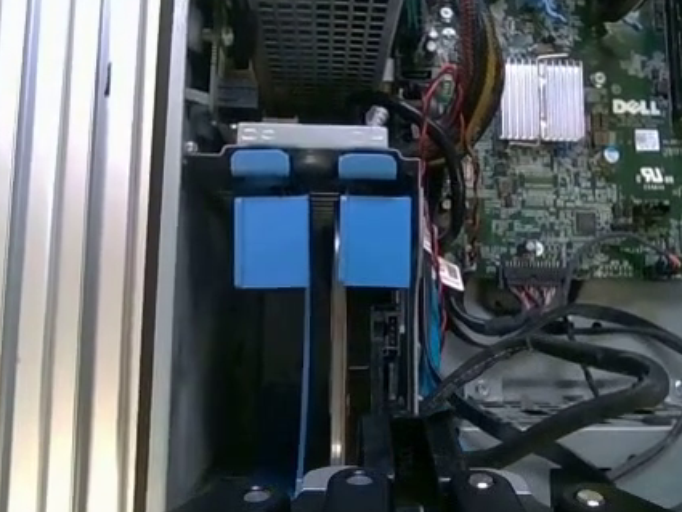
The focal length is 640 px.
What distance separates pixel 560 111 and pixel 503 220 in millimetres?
65

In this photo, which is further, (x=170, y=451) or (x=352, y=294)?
(x=352, y=294)

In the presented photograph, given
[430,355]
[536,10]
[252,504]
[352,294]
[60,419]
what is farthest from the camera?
[536,10]

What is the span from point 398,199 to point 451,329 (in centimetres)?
15.9

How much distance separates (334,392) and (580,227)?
20.0 cm

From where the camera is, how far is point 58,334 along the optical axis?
32.2cm

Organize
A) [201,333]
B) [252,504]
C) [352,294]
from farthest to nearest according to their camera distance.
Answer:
[201,333], [352,294], [252,504]

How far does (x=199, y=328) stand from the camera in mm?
212

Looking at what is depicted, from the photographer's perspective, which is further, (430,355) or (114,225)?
(114,225)

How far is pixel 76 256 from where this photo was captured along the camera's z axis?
1.081 feet

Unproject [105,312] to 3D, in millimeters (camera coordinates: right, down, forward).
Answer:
(-120, 29, 326)

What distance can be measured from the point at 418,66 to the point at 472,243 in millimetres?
97

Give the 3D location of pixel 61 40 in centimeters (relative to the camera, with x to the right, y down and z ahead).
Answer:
(-15.2, -11.8, 34.7)

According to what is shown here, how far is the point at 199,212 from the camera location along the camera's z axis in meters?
0.194

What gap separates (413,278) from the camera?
189 mm

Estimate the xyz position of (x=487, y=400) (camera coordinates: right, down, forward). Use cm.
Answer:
(7.6, 7.5, 32.9)

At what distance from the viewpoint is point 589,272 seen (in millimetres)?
328

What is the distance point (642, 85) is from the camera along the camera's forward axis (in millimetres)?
340

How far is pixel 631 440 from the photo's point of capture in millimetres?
239

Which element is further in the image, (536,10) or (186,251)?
(536,10)

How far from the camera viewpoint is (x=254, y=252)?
0.591 ft

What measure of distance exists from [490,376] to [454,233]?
3.89 inches

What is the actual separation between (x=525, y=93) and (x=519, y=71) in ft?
0.041
